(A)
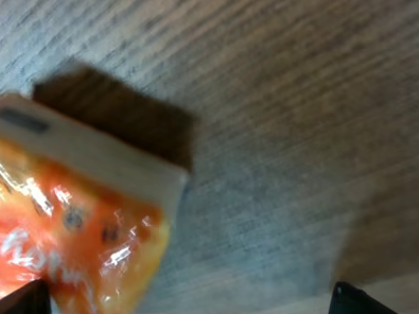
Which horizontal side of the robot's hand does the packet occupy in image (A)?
left
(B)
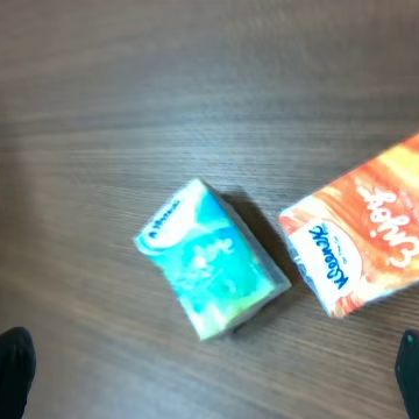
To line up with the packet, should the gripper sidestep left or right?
right
